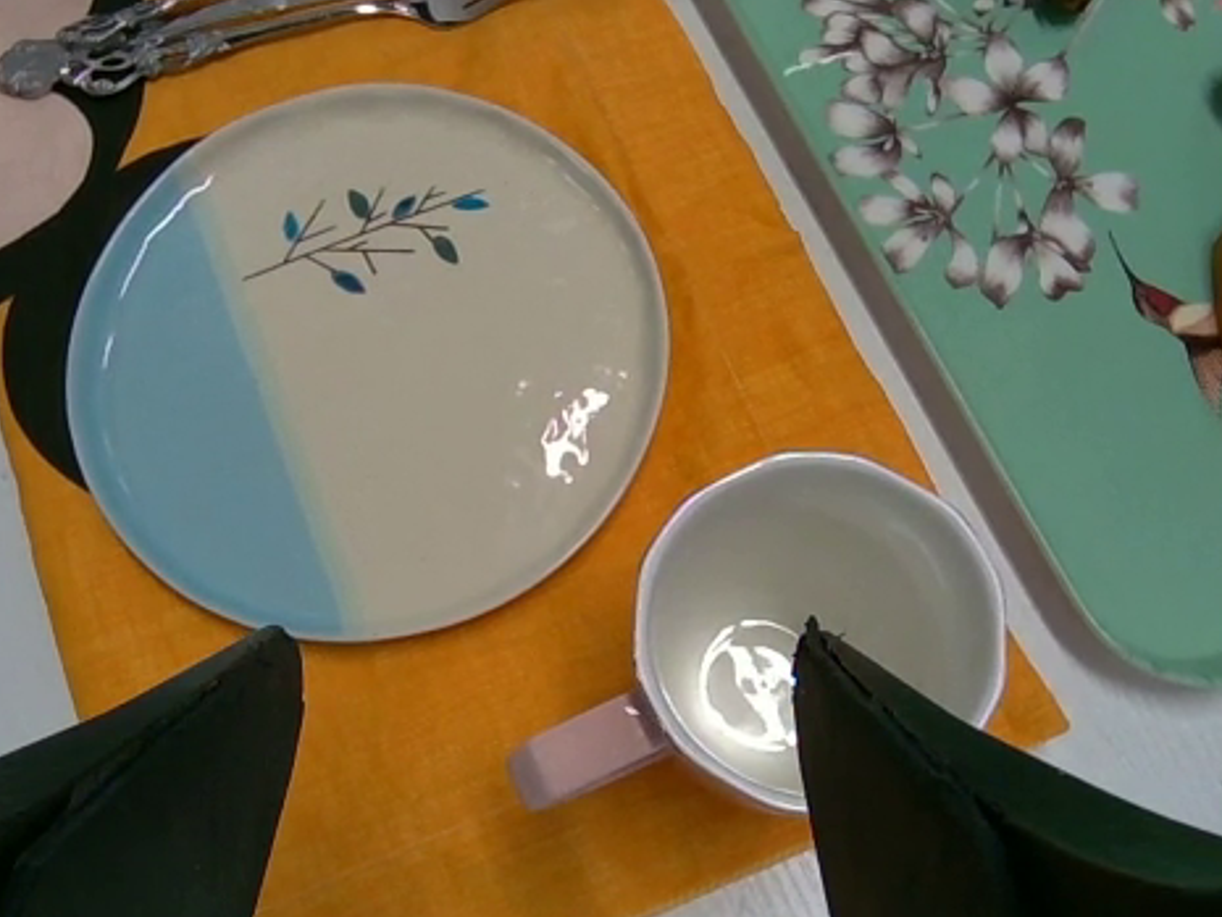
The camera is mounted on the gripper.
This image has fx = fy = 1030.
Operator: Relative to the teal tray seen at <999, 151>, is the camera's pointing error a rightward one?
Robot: no
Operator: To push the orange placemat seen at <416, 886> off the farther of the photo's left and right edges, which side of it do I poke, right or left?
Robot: left
